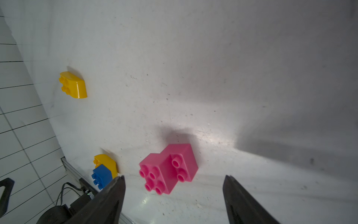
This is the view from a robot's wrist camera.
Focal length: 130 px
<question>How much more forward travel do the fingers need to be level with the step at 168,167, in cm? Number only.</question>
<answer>2.9</answer>
